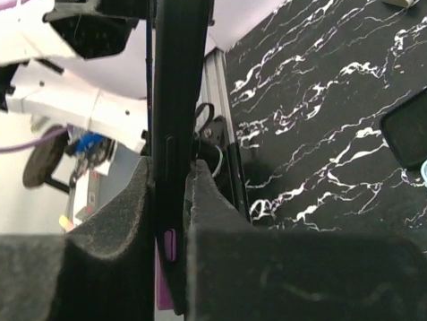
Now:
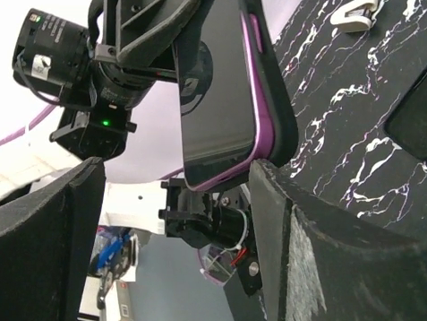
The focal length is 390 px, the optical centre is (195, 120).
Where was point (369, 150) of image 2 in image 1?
[358, 136]
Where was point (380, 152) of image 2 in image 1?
[368, 143]
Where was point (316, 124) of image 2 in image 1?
[318, 89]
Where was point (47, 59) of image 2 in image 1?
moved
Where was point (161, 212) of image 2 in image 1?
[144, 132]
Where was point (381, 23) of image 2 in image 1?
[423, 5]
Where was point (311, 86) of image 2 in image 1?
[327, 47]
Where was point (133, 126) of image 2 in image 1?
moved
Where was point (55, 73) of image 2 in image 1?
moved
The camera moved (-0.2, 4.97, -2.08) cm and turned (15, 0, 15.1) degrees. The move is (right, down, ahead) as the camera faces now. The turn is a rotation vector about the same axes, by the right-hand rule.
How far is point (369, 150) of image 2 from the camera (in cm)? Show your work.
In image 1: (358, 136)
Lens distortion: small
With the camera's turn undone = (358, 136) rotated by (-15, 0, -15.1) degrees = (375, 195)
Parallax in y = 195 − 150 = 45 px
Pixels from centre = 195 − 120 = 75 px
Depth = (focal length × move down − pixels from centre × move ahead) ÷ parallax = (390 × 4.97 − 75 × (-2.08)) ÷ 45 = (1938.3 − (-156)) ÷ 45 = 2094.3 ÷ 45 = 46.5 cm
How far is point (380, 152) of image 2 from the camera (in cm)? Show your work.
In image 1: (368, 143)
Lens distortion: small
With the camera's turn undone = (368, 143) rotated by (-15, 0, -15.1) degrees = (388, 199)
Parallax in y = 199 − 152 = 47 px
Pixels from centre = 199 − 120 = 79 px
Depth = (focal length × move down − pixels from centre × move ahead) ÷ parallax = (390 × 4.97 − 79 × (-2.08)) ÷ 47 = (1938.3 − (-164.32)) ÷ 47 = 2102.62 ÷ 47 = 44.7 cm
